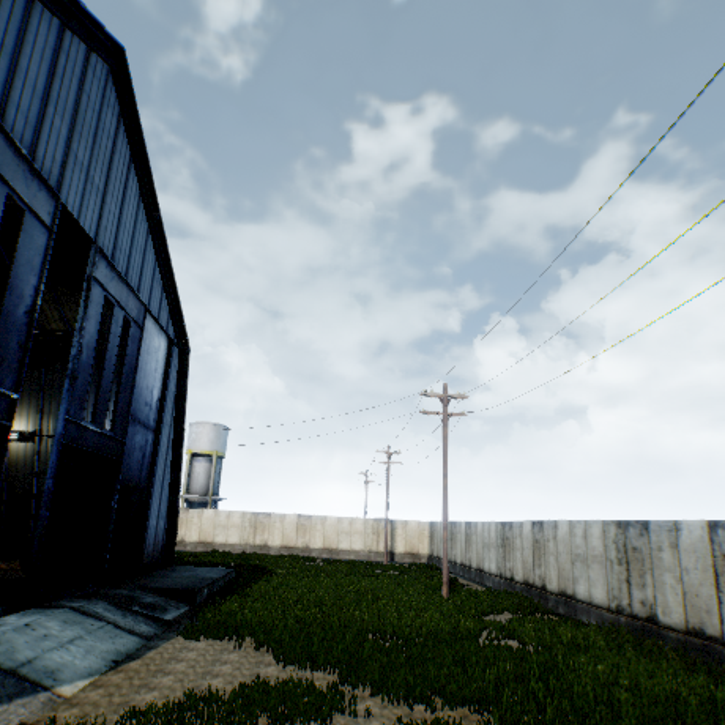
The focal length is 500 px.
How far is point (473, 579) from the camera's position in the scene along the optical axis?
1219 inches

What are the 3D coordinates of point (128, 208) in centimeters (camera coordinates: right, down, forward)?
(-852, -549, 1833)

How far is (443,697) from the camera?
932 centimetres

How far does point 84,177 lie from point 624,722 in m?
18.3

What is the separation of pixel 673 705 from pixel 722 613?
182 inches

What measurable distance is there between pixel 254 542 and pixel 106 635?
33220 mm

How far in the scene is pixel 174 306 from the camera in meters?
23.8

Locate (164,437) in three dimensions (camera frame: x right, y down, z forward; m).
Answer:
(-9.48, 3.63, 23.44)

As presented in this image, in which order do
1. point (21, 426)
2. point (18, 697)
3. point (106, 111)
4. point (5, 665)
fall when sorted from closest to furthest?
point (18, 697) → point (5, 665) → point (106, 111) → point (21, 426)

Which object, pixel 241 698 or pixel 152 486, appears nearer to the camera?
pixel 241 698

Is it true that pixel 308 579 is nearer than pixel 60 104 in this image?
No

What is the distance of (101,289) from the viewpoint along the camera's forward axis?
16041mm

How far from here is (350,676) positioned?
33.5 feet

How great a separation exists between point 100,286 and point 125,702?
12.1 meters

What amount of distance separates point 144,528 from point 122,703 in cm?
1352

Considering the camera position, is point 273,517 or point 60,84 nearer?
point 60,84

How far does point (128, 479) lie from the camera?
754 inches

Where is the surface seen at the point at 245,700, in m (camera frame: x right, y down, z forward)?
(-1.99, 5.71, 8.04)

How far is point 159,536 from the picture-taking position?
23332mm

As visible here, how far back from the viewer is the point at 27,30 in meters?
12.2

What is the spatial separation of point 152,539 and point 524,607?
1645 centimetres

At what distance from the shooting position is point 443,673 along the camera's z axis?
1008 cm

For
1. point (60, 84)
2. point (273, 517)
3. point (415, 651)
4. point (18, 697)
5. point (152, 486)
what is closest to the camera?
point (18, 697)
